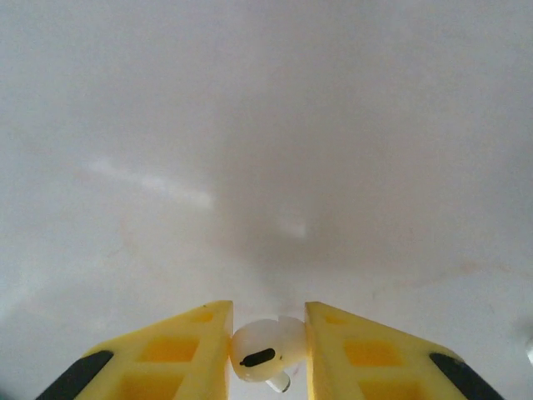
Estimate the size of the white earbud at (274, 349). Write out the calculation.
Physical size: about 2.0 cm
Edges: (233, 336), (301, 359)
Apparent size = sqrt((301 - 233)^2 + (359 - 336)^2) = 72 px
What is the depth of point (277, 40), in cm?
7.4
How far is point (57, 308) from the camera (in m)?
0.127
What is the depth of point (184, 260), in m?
0.108
